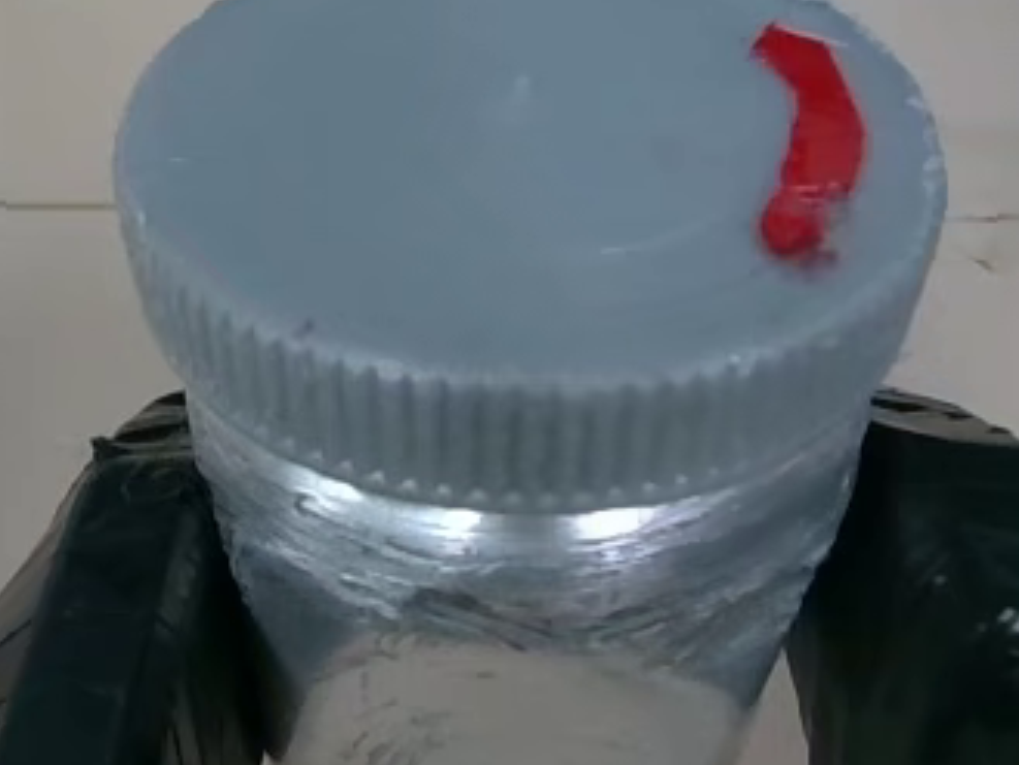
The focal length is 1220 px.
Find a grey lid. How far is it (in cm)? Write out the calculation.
Pixel: (447, 178)
Opposite edges: (122, 215), (940, 215)
Apparent span = 940 - 122 = 818 px
True span: about 4.0 cm
Depth = focal length * true span / apparent span = 1220 * 4.0 / 818 = 6.0 cm
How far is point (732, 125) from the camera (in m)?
0.06
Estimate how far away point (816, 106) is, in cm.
6.5
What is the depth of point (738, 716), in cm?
7.6
